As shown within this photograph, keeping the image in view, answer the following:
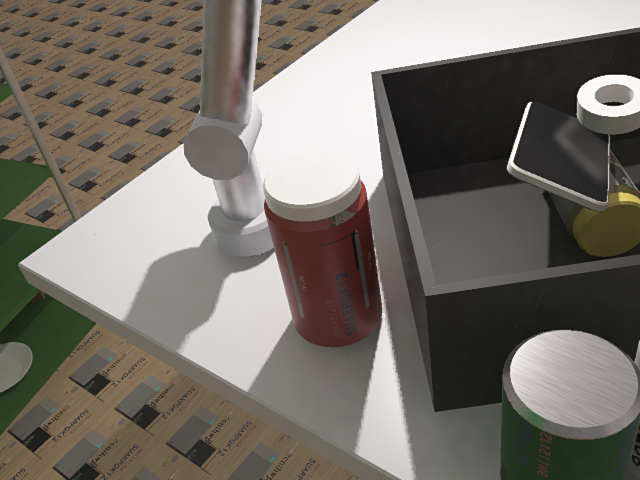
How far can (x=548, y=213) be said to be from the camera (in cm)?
65.1

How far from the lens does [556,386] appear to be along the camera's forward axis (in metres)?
0.382

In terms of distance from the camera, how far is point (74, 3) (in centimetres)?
323.4

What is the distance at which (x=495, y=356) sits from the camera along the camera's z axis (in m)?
0.475

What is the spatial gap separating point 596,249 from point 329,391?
0.824ft

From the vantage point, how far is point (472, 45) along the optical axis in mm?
929

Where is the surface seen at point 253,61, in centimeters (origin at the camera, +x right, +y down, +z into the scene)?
(-5.3, -14.3, 56.7)

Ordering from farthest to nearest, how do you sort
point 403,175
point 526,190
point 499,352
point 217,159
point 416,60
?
point 416,60 > point 526,190 > point 217,159 > point 403,175 > point 499,352

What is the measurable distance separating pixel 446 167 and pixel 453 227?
9.6cm

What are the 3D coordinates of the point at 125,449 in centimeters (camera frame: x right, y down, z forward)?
(-36.5, 39.4, 132.5)

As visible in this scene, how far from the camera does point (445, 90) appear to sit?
67.1 cm

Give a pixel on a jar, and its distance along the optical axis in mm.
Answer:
[324,246], 495 mm

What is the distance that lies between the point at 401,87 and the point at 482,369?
29.8 centimetres

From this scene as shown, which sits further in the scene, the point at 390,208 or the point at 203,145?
the point at 390,208

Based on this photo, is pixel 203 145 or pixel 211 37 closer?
pixel 211 37

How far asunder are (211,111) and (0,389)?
1.125m

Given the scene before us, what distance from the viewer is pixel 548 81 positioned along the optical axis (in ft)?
2.201

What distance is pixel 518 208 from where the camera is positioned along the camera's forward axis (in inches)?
26.08
